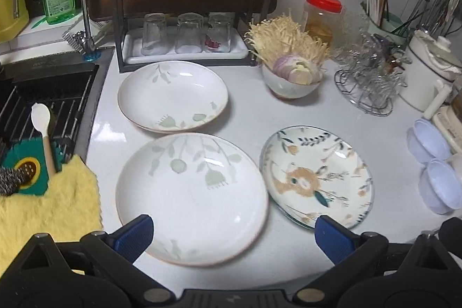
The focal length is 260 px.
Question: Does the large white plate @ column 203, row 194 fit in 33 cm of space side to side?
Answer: Yes

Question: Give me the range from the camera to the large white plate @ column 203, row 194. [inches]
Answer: 13.6 in

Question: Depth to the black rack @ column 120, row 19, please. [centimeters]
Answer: 39.1 cm

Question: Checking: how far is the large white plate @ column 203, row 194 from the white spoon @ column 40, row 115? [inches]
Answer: 15.9 in

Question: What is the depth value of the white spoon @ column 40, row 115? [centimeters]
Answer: 43.5 cm

